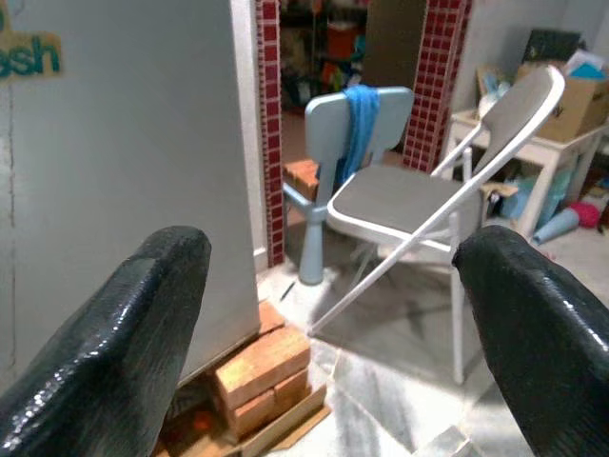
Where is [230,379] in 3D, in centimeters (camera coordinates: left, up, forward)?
(15.3, -32.3, 79.3)

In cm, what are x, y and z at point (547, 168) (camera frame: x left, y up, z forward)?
(-94.8, 21.7, 146.3)

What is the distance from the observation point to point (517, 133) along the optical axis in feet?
2.303

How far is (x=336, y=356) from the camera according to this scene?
1067 millimetres

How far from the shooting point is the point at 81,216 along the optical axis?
0.497 metres

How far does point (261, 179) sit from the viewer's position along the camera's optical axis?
121.9 centimetres

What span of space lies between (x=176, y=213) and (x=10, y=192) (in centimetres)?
21.5

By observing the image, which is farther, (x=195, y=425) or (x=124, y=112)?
(x=195, y=425)

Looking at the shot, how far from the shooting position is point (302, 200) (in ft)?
4.098

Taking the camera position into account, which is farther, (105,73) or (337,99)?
(337,99)

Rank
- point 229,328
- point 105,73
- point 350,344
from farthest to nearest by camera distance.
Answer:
point 350,344 > point 229,328 > point 105,73

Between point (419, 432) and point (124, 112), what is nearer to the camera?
point (124, 112)

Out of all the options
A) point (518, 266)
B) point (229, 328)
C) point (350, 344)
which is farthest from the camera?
point (350, 344)

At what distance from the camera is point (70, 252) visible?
0.505 m

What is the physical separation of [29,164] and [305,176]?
0.872m

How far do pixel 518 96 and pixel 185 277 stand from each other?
101.3cm

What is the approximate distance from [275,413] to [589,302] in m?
0.921

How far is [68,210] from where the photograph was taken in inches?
19.08

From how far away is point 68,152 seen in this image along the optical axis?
0.460 meters

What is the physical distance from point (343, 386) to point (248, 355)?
29.8 cm

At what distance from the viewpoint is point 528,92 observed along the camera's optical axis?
2.717 feet

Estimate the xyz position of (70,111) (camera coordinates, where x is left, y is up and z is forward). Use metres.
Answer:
(0.275, 0.133, 0.446)

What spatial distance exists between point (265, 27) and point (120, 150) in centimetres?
68.2
